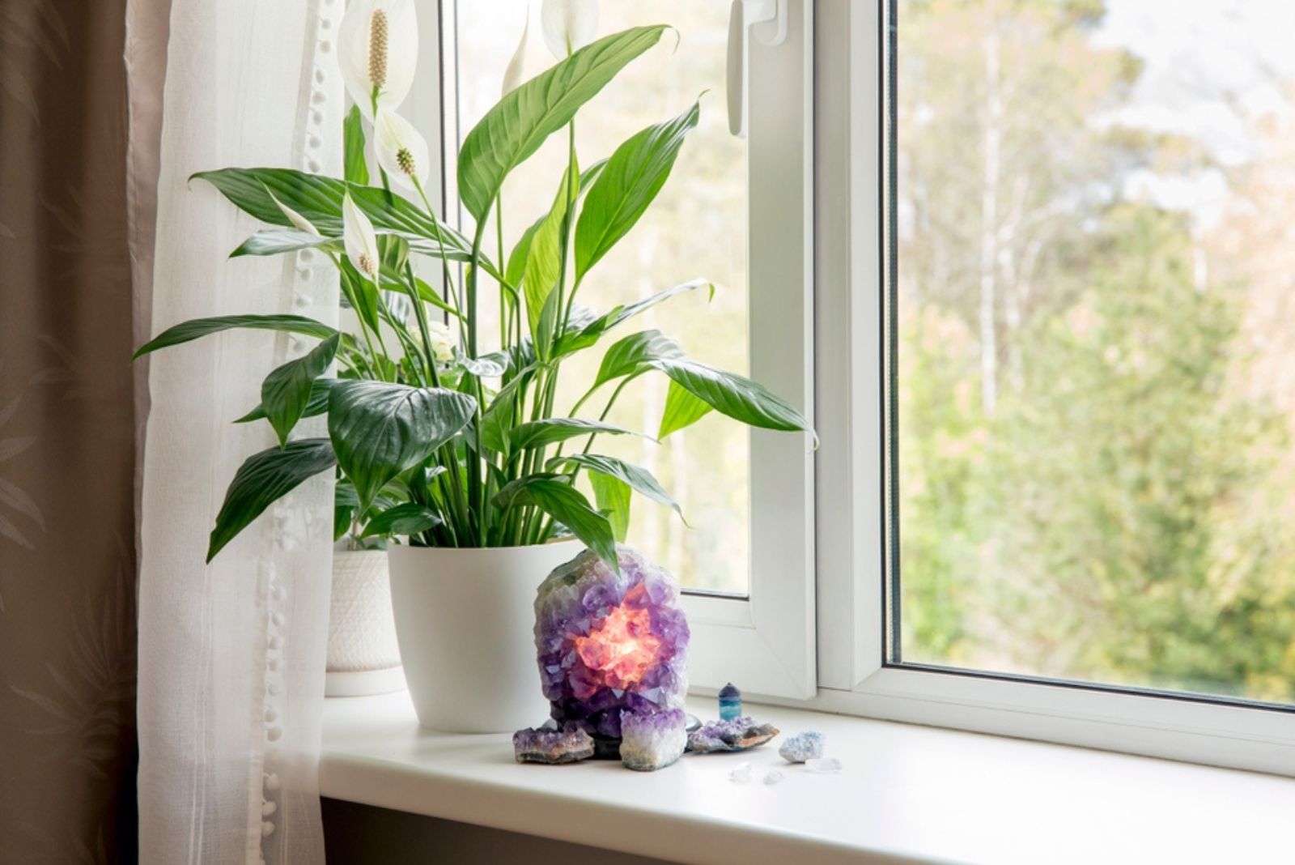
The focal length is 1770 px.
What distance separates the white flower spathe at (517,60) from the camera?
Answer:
127 cm.
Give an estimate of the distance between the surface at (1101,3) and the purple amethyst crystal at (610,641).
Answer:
62 cm.
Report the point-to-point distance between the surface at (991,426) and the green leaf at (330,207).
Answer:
57 cm.
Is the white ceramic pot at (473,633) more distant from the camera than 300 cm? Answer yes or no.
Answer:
No.
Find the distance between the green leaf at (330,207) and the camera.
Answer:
127 cm.
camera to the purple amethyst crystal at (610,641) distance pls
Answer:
126 cm.
